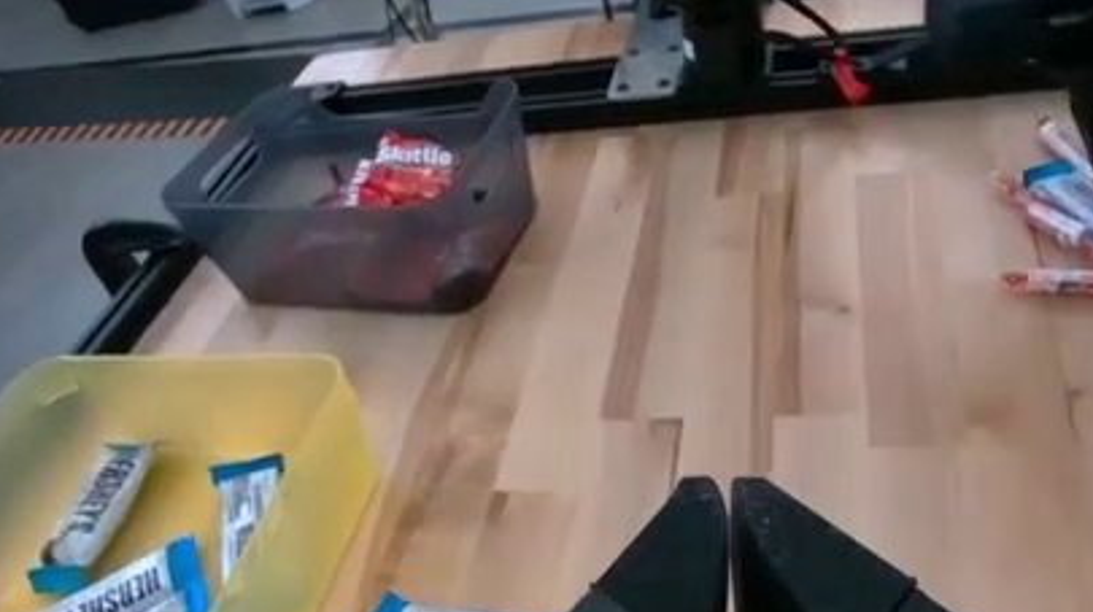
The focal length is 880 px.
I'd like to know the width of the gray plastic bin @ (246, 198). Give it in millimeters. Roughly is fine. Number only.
209

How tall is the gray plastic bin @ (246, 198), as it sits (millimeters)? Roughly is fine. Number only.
78

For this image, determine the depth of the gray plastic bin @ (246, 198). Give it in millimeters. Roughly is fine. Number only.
577

